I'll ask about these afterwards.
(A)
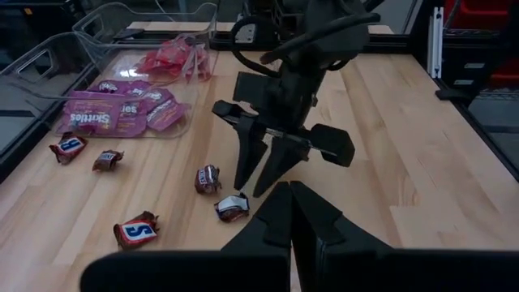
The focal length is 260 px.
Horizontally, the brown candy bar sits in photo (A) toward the left.
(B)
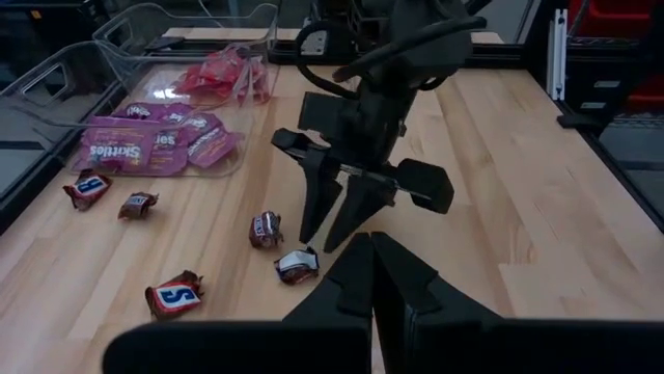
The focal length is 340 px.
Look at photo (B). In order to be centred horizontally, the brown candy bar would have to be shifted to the right.
